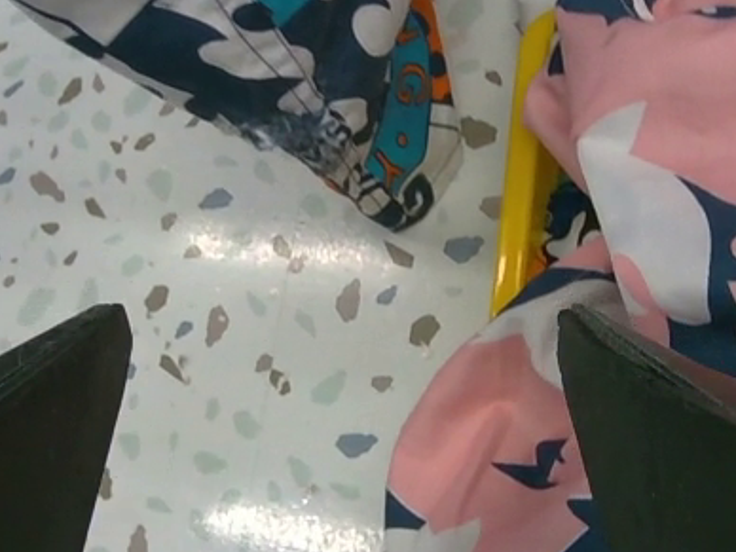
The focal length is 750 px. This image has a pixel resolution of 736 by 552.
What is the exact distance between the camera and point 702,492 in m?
0.09

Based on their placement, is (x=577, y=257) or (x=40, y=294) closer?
(x=577, y=257)

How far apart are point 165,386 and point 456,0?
246 millimetres

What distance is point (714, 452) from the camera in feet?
0.29

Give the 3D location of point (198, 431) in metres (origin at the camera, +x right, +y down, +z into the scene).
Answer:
(-0.085, 0.077, 0.374)

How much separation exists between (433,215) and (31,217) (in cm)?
24.1

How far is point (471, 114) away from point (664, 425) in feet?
0.90

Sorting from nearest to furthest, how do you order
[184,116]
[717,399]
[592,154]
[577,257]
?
[717,399] < [592,154] < [577,257] < [184,116]

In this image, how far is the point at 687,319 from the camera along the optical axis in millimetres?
178

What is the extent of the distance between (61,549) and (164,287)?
287 millimetres

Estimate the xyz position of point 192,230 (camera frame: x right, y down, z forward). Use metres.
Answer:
(-0.094, -0.024, 0.395)

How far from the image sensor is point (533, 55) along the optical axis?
0.29m

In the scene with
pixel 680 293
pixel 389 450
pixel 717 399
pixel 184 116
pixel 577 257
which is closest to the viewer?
pixel 717 399

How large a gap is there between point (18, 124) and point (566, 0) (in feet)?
1.14

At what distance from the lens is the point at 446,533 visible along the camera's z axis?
0.24 meters

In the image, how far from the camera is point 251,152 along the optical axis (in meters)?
0.39

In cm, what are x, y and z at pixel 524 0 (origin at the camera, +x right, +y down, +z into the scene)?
(7.2, -12.6, 33.7)

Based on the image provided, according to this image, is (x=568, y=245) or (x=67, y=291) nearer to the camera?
(x=568, y=245)

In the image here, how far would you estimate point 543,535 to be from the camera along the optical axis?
19.7 cm

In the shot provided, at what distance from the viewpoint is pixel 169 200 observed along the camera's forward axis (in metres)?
0.40

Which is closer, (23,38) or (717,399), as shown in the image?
(717,399)

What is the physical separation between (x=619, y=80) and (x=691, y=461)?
144 mm

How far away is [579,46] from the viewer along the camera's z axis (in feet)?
0.75
